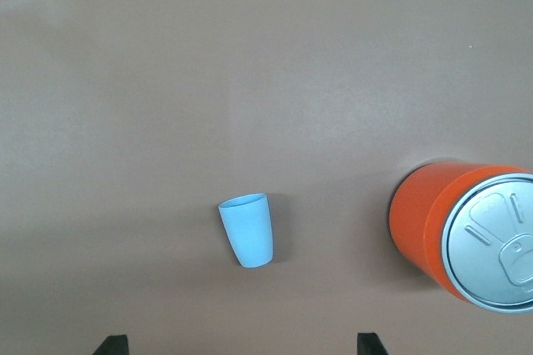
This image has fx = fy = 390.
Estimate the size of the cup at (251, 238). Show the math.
Real size: about 12.4 cm
Edge pixels: (241, 196), (258, 266)
Apparent size = sqrt((258 - 241)^2 + (266 - 196)^2) = 72 px
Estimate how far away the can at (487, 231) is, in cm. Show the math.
Real size: about 16.6 cm
Edge pixels: (481, 306), (493, 165)
Apparent size = sqrt((493 - 481)^2 + (306 - 165)^2) = 142 px
Distance from the camera = focal length * real size / apparent size = 390 * 16.6 / 142 = 45.6 cm
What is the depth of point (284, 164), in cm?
64.6
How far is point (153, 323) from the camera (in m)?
0.691
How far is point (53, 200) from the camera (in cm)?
67.4
